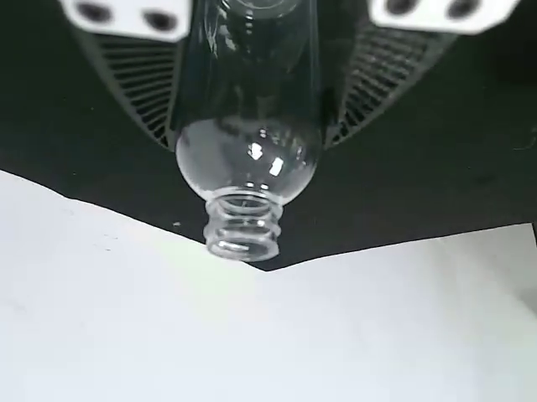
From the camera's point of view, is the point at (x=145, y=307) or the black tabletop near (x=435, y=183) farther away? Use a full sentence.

From the camera's viewpoint, the farther of the black tabletop near (x=435, y=183) and the point at (x=145, y=307) is the point at (x=145, y=307).

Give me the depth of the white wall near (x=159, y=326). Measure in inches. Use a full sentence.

Relative to the camera, the white wall near (x=159, y=326) sits at a depth of 17.3 inches.

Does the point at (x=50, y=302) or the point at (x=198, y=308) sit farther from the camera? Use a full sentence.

Comparing the point at (x=198, y=308) and the point at (x=50, y=302), the more distant object is the point at (x=198, y=308).

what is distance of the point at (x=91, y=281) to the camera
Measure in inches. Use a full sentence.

The estimated depth of the point at (x=91, y=281) from the camera is 16.0 inches.

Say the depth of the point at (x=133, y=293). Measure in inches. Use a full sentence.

Seen from the camera, the point at (x=133, y=293) lies at a depth of 17.0 inches.

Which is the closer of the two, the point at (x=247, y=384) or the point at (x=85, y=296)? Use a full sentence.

Comparing how far the point at (x=247, y=384) and the point at (x=85, y=296) are from the camera, the nearer is the point at (x=85, y=296).

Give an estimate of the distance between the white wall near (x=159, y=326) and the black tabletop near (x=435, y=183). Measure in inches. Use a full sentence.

In the real scene, the white wall near (x=159, y=326) and the black tabletop near (x=435, y=183) are separated by 13.2 inches, point to point.

